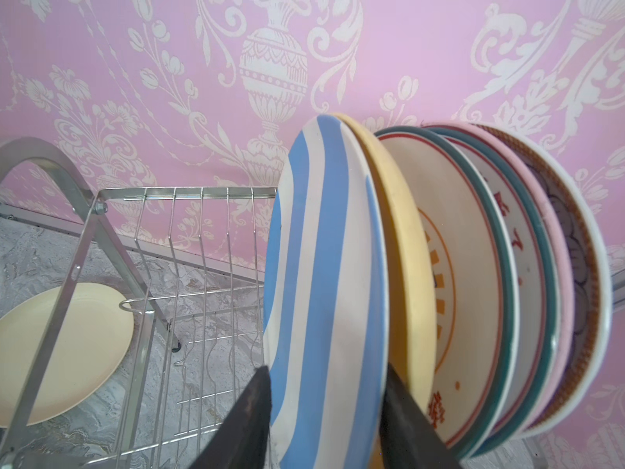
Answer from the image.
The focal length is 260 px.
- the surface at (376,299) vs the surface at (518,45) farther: the surface at (518,45)
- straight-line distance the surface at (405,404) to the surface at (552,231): 9 cm
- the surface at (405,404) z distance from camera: 7 cm
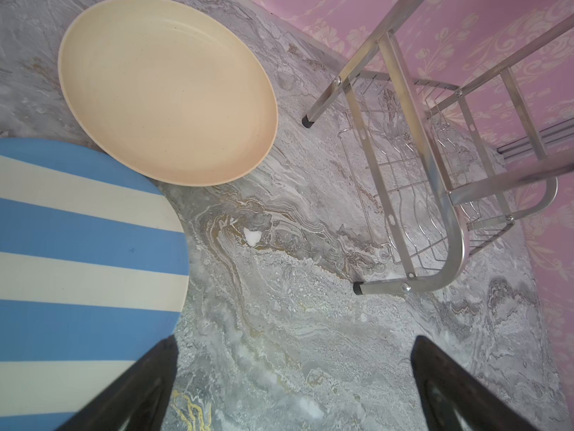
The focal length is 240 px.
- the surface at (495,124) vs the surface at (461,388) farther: the surface at (495,124)
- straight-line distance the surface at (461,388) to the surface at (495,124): 79 cm
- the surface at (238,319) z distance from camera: 24 cm
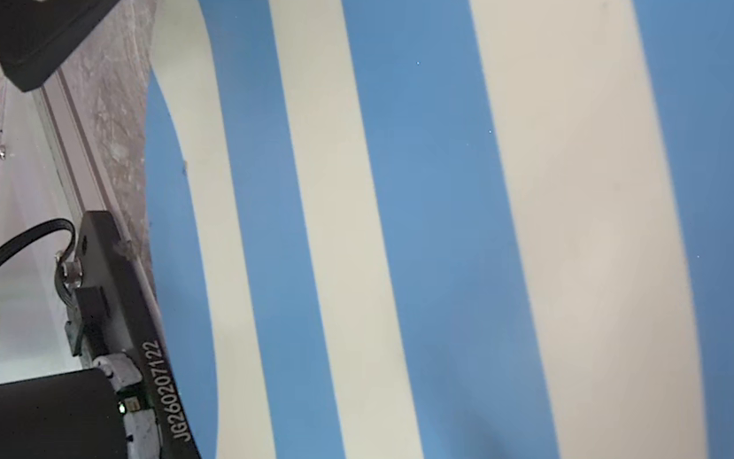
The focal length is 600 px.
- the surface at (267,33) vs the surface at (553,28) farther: the surface at (267,33)
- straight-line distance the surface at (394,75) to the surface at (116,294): 19 cm
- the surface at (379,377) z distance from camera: 14 cm
